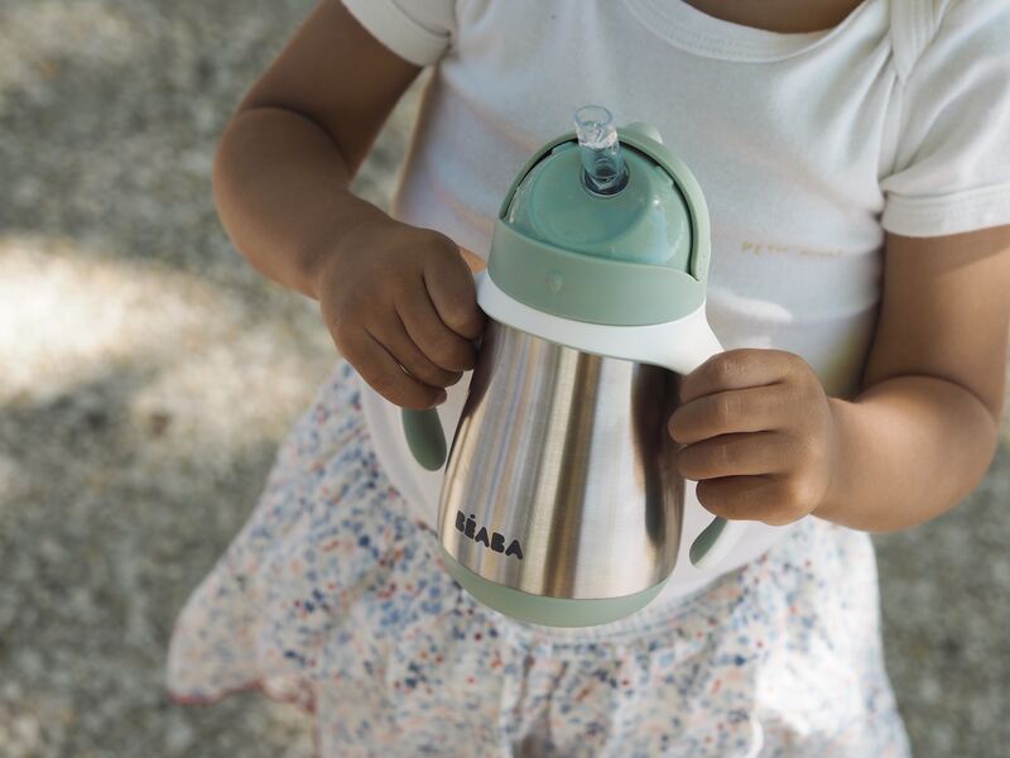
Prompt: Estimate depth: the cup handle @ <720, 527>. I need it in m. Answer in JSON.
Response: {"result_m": 0.670}

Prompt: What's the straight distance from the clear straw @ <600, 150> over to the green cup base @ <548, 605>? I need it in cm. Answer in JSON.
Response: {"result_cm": 16.6}

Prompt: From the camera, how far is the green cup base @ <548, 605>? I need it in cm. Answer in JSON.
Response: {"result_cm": 64.7}

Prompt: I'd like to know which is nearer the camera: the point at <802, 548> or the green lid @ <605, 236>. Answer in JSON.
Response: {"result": "green lid @ <605, 236>"}

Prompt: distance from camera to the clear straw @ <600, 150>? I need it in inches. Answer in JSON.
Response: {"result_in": 22.9}

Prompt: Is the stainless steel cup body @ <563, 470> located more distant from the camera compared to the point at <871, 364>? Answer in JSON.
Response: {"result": false}

